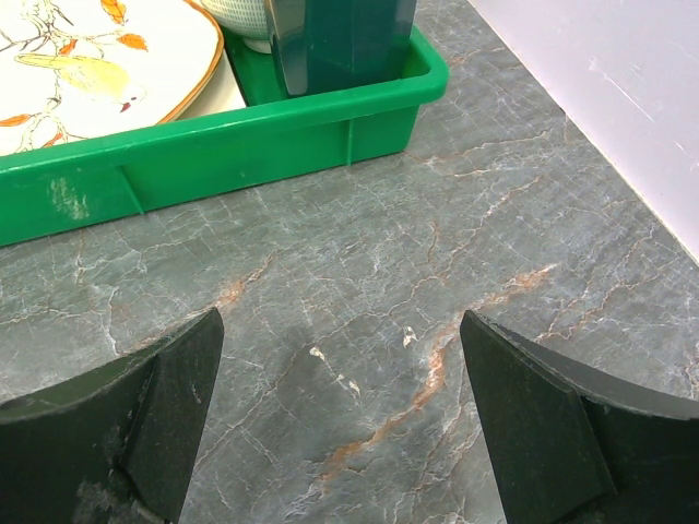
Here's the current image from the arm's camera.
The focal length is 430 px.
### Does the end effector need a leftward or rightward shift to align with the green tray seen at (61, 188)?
Left.

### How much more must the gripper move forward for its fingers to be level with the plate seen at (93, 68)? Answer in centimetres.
20.6 cm.

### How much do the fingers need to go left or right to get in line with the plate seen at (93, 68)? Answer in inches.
6.7 in left.

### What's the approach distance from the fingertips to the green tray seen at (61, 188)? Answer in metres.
0.084 m.

